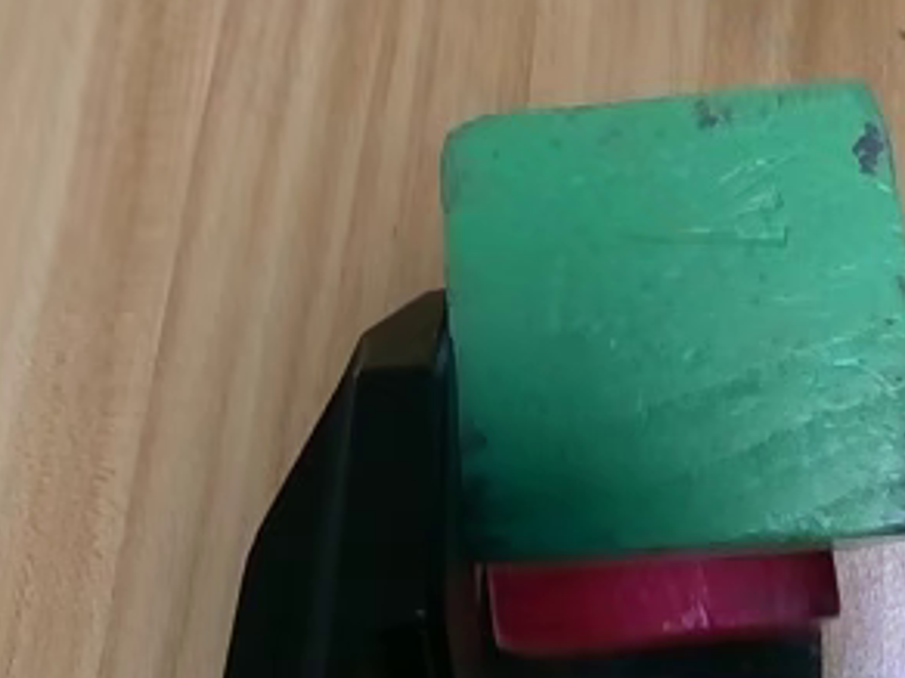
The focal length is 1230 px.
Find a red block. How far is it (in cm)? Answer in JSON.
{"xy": [646, 602], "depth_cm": 11.5}
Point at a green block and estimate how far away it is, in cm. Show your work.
Position in the image: (680, 270)
Endpoints: (668, 99), (706, 550)
Apparent size = sqrt((706 - 668)^2 + (550 - 99)^2) = 453 px
Real size: about 4.3 cm
Distance = focal length * real size / apparent size = 1230 * 4.3 / 453 = 11.7 cm
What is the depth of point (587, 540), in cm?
10.9
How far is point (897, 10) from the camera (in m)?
0.206
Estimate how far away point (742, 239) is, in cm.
11.4
